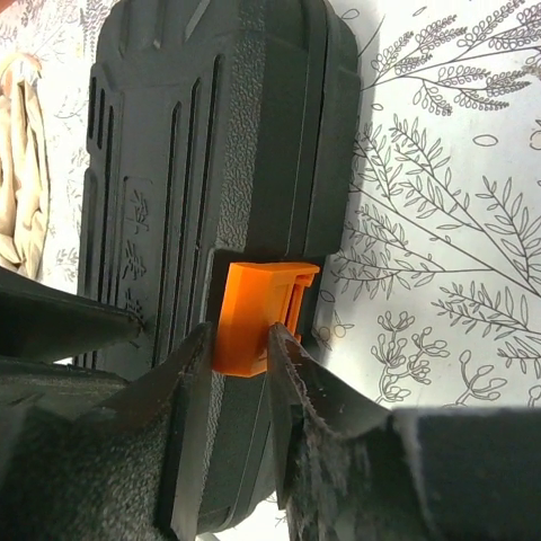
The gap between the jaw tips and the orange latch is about 1.7 centimetres.
